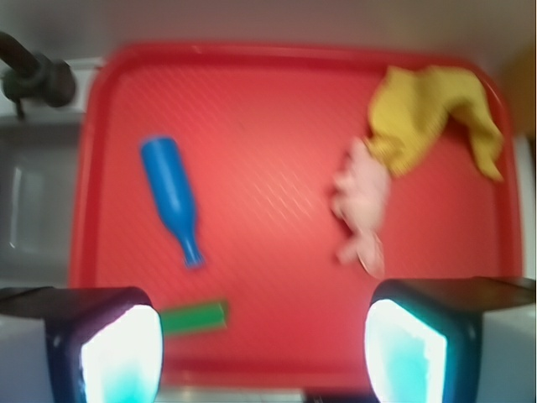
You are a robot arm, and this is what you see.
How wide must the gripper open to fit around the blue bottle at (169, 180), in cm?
3.2 centimetres.

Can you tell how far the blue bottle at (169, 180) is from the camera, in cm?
24.3 centimetres.

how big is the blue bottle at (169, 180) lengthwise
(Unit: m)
0.121 metres.

